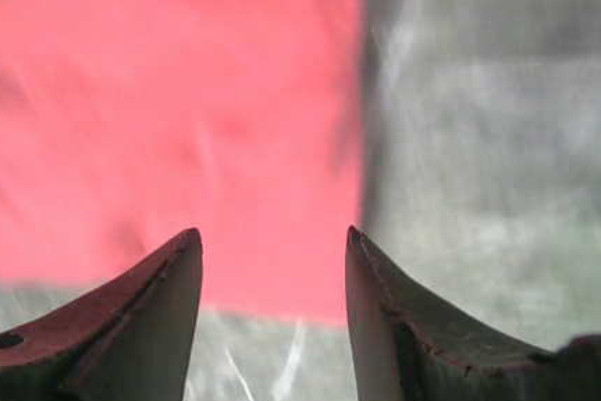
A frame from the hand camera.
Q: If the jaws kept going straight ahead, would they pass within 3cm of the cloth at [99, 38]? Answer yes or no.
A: No.
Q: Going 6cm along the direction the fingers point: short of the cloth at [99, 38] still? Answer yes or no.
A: Yes.
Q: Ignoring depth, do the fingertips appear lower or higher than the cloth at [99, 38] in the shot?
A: Lower.
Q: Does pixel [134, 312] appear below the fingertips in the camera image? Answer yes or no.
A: Yes.
